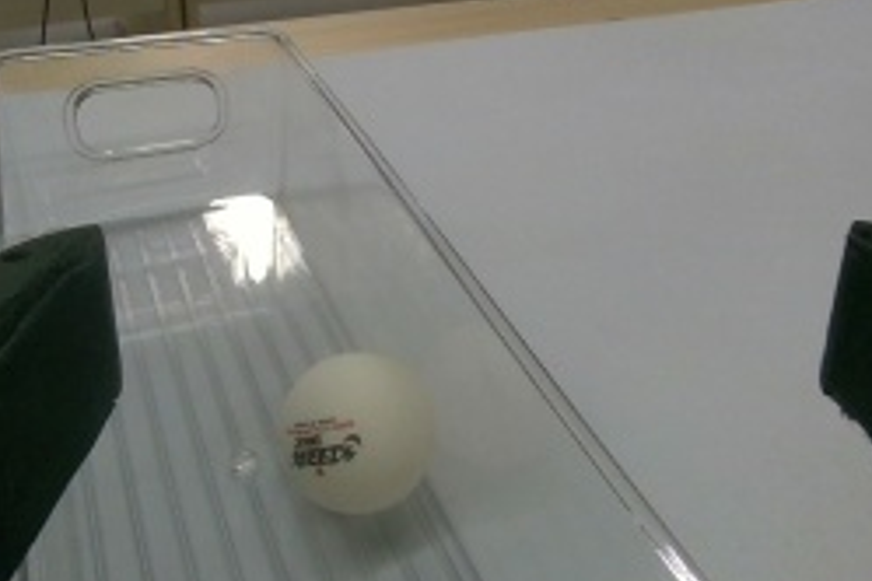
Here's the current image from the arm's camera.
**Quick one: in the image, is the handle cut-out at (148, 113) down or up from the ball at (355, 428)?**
Up.

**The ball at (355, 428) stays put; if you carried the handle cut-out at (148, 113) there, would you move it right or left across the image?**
Right.

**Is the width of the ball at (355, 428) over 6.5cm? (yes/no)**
No.

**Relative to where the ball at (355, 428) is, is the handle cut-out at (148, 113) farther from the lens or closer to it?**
Farther.

